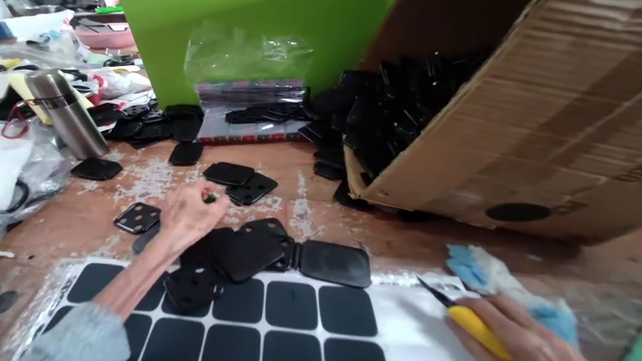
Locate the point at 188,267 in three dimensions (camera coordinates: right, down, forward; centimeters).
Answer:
(-16.4, 14.2, 36.6)

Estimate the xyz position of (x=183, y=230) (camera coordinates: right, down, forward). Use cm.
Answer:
(-13.9, 7.0, 29.2)

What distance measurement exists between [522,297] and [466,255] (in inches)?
2.47

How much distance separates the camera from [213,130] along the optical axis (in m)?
0.56

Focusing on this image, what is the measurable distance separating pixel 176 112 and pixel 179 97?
0.177 feet

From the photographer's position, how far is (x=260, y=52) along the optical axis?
0.53 metres

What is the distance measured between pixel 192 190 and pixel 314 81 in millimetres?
468

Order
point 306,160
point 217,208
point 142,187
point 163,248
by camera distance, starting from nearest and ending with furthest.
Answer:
1. point 163,248
2. point 217,208
3. point 142,187
4. point 306,160

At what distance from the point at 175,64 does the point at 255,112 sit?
0.22m

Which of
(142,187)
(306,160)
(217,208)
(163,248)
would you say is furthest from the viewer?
(306,160)

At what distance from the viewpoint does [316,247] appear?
41.8cm

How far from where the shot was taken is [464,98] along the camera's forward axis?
0.893 ft

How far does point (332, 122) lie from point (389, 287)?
37.8cm

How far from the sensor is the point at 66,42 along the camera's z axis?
29.69 inches

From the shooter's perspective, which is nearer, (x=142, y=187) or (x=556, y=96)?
(x=556, y=96)

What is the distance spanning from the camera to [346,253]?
0.42 metres

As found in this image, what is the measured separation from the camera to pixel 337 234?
45.6 cm

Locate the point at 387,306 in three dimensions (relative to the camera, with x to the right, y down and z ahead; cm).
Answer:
(6.3, 17.4, 39.5)

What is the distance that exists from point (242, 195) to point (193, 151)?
18.6 centimetres

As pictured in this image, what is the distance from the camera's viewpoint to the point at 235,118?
1.928 feet

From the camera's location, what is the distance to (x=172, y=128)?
579 millimetres

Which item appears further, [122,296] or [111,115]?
[111,115]

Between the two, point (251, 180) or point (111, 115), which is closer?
point (251, 180)
